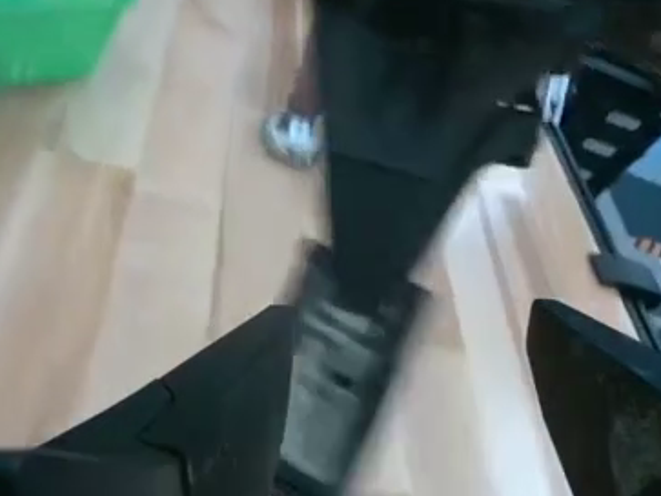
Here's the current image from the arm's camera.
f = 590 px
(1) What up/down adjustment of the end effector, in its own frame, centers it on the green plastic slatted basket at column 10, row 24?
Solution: 50 mm up
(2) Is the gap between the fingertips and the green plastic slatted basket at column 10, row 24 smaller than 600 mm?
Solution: yes
